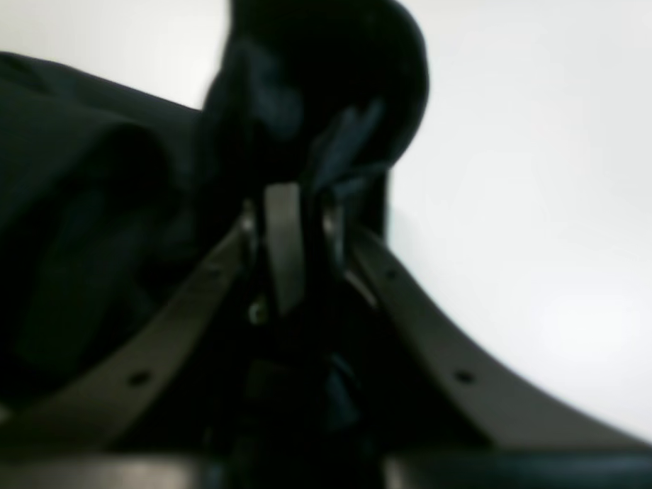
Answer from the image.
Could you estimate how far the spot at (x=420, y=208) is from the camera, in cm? 20.8 centimetres.
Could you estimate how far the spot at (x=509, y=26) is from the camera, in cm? 24.1 centimetres.
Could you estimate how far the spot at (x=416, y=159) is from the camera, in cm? 21.4 centimetres.
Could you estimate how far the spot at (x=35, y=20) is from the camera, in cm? 21.5 centimetres.
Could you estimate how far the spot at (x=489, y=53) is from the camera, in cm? 23.5 centimetres.
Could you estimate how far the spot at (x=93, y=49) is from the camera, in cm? 21.4 centimetres.
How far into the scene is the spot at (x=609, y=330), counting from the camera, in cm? 20.0 centimetres.
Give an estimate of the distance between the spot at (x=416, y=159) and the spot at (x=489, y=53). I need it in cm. 8.5 centimetres.
